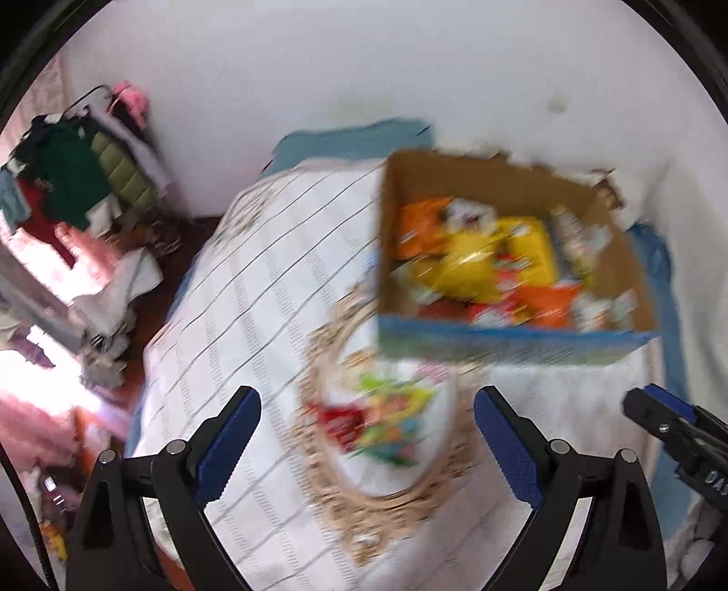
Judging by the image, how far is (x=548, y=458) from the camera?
6.0 centimetres

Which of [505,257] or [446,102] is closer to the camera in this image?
[505,257]

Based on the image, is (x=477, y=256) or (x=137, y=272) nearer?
(x=477, y=256)

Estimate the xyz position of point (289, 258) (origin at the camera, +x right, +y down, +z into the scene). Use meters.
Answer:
(-0.105, -0.068, 0.369)

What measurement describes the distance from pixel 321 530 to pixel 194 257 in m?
1.79

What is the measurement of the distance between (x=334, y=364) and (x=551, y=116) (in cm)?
119.2

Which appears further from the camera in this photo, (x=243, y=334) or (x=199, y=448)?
(x=243, y=334)

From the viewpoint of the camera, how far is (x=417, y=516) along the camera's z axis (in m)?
0.23

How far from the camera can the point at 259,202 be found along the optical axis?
1.516 ft

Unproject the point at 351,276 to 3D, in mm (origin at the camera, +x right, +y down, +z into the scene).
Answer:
(-18, -39, 351)

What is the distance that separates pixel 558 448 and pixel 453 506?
0.24 metres

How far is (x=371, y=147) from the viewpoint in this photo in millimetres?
976

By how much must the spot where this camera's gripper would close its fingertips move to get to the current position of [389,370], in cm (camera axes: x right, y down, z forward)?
(2.6, 3.3, 16.8)

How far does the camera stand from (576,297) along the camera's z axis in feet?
0.81

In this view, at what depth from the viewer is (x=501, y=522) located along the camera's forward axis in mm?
212

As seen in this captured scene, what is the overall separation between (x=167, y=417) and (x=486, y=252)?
1.454 ft

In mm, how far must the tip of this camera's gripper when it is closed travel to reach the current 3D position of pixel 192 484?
91

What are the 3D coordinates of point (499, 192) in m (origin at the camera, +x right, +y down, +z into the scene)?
(0.188, -0.163, 0.339)

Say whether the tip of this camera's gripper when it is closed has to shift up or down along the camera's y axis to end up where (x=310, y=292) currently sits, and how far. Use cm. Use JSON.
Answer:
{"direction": "up", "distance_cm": 5.3}

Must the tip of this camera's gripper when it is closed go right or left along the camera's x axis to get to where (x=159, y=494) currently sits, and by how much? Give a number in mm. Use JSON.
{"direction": "left", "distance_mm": 51}

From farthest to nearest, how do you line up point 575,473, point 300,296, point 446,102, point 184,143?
point 184,143 > point 446,102 > point 300,296 > point 575,473

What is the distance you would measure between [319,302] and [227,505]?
0.28 m

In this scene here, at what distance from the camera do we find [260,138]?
1.14 m

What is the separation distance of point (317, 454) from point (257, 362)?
13.0 cm

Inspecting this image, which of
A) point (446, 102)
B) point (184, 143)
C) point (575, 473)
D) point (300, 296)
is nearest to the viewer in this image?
point (575, 473)

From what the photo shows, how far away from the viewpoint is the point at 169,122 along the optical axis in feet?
3.36

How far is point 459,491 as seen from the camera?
23.7 cm
